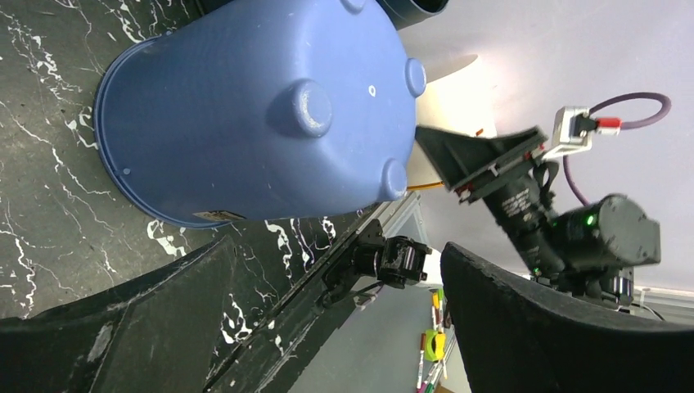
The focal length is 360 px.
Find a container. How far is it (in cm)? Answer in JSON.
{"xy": [254, 106], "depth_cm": 24.2}
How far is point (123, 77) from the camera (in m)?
0.346
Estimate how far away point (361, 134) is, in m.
0.278
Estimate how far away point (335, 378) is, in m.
0.659
